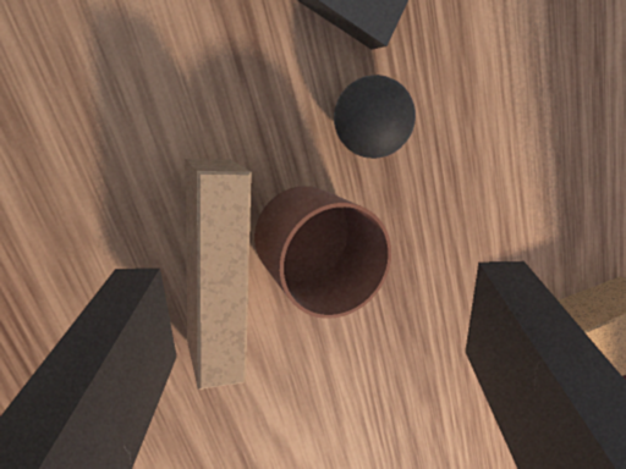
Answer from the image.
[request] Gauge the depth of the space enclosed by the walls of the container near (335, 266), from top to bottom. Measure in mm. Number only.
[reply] 30
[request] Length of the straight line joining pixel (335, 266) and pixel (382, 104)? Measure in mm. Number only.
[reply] 62
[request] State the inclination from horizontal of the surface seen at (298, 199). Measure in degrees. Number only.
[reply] 89
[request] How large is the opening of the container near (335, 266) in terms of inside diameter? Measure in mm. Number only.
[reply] 34
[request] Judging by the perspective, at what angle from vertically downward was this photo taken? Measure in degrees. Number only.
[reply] 26
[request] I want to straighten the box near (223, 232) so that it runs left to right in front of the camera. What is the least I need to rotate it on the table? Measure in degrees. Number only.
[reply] 86
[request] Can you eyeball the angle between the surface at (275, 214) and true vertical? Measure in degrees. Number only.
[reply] 1
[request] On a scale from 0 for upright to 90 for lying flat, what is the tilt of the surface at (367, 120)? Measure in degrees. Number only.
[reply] 53
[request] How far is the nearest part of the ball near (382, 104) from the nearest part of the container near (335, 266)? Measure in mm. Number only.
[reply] 15
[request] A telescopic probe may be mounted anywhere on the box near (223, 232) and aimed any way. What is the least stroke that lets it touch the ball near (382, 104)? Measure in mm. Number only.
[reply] 34
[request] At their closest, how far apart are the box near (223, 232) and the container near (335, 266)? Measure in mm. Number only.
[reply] 9
